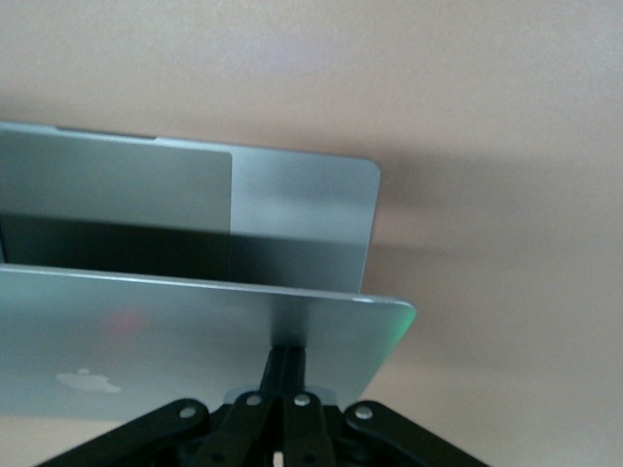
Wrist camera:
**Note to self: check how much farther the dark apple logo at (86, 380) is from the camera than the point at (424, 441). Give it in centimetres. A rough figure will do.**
9 cm

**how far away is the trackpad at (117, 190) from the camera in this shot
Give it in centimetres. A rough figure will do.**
21 cm

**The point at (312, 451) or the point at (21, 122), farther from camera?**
the point at (21, 122)

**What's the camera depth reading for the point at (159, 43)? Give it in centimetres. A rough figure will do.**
19 cm

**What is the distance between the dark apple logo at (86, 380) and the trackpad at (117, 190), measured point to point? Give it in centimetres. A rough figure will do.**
10 cm

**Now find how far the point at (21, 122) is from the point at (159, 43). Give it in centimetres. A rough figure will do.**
9 cm

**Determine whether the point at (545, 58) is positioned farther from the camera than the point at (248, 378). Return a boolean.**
true

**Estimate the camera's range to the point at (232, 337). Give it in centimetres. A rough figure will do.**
15 cm

